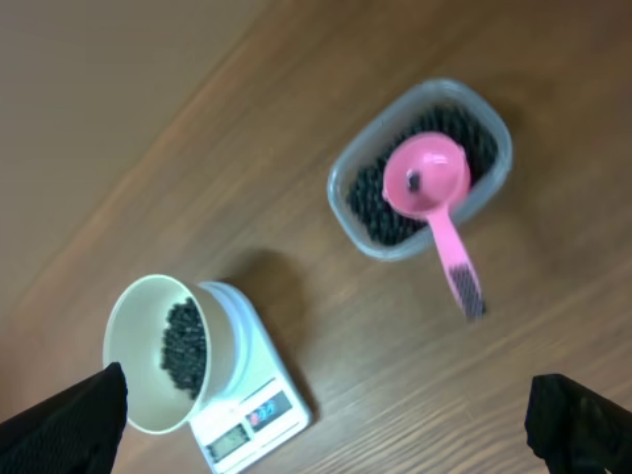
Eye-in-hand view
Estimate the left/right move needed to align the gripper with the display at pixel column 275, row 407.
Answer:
Left: 2.6 inches.
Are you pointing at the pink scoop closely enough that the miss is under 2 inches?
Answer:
No.
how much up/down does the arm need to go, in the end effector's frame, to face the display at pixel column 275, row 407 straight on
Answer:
Down: 11.7 inches.
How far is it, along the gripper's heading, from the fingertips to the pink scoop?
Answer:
12.0 inches.
